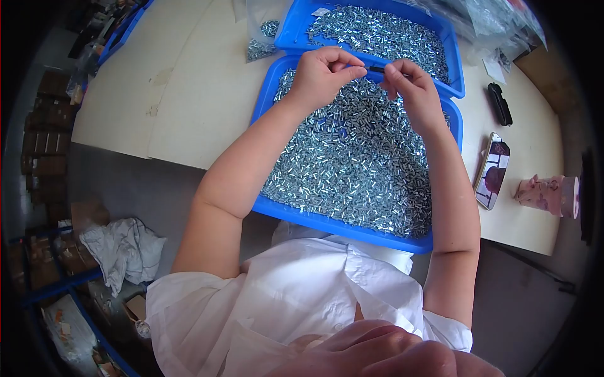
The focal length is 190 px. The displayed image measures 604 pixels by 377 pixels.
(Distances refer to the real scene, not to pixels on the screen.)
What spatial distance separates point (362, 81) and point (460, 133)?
210 mm

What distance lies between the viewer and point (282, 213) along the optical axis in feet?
1.115

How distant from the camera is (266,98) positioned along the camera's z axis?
0.313m

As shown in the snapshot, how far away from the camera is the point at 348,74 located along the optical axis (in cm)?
20.7

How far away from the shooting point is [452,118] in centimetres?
26.1

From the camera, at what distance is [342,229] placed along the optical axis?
0.315m

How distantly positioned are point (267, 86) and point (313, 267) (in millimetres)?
305

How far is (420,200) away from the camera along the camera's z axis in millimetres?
292

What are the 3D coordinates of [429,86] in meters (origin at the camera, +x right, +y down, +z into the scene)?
(0.166, -0.140, 0.174)

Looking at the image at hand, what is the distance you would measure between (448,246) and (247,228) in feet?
3.381

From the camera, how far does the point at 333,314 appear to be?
0.176 meters

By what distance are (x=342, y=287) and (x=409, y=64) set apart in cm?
30.7

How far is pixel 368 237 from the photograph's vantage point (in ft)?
1.003

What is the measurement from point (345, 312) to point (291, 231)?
11.42 inches

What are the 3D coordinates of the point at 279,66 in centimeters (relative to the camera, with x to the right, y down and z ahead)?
(-3.5, -24.4, 30.3)

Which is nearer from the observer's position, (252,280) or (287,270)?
(252,280)

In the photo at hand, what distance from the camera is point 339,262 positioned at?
0.261m

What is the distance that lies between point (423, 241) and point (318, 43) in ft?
1.439

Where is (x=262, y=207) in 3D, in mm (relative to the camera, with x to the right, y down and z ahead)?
(-64, 19, 349)
